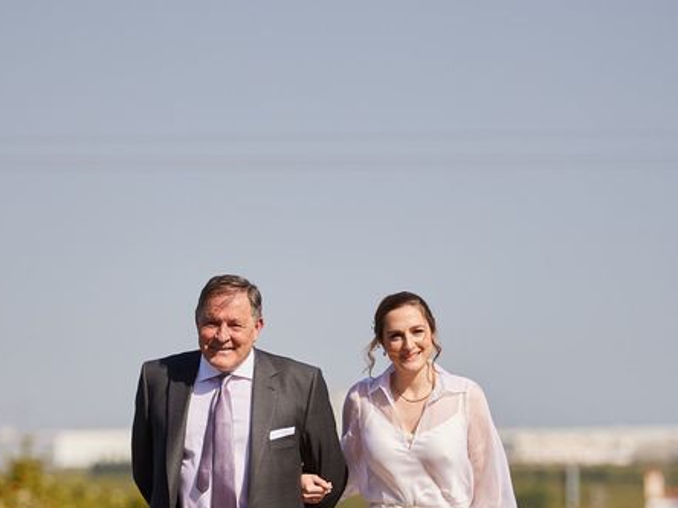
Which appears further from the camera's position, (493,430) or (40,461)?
(40,461)

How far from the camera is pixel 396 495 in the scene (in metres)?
8.17

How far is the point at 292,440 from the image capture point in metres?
7.66

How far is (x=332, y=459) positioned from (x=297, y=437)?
297mm

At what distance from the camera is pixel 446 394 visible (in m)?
8.24

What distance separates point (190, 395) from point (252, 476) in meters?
0.44

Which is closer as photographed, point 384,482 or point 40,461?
point 384,482

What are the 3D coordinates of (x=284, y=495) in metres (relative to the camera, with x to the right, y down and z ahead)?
(-0.23, 1.01, 7.57)

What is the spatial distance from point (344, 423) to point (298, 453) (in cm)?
86

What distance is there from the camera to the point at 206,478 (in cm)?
747

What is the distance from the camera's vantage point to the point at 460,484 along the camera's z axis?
8.18 m

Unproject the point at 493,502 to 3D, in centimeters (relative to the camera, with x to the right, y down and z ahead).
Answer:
(70, 112, 821)

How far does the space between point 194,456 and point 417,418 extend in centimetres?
121

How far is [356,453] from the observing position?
8389 mm

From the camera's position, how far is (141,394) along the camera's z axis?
779 centimetres

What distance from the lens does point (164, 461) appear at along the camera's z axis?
24.5 feet

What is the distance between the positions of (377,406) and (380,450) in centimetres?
25

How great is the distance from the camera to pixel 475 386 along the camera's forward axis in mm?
8297

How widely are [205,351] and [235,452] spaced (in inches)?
17.4

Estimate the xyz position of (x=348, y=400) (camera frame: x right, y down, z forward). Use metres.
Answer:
(0.05, 0.68, 8.47)
